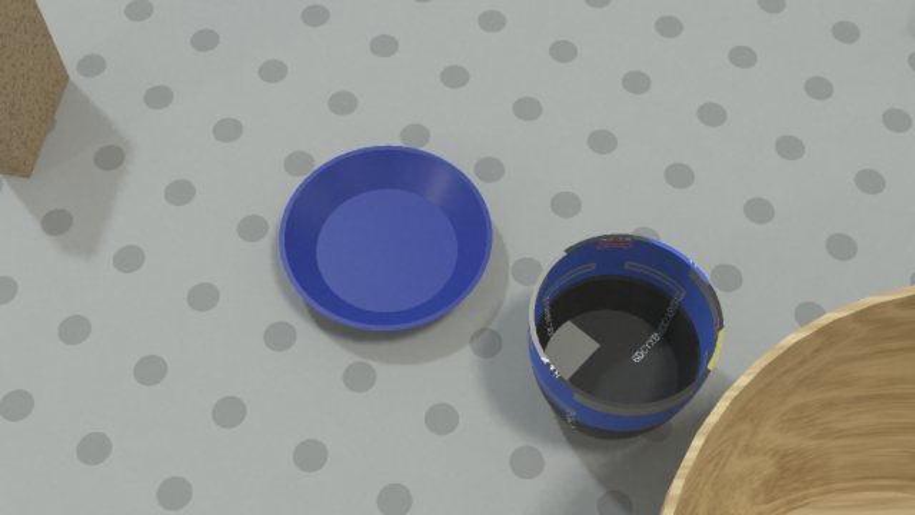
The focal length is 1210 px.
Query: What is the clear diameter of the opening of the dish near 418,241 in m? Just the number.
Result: 0.068
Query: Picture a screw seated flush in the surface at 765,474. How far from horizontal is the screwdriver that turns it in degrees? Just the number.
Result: 22
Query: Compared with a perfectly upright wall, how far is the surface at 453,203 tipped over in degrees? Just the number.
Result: 45
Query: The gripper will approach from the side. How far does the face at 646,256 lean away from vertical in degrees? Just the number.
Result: 2
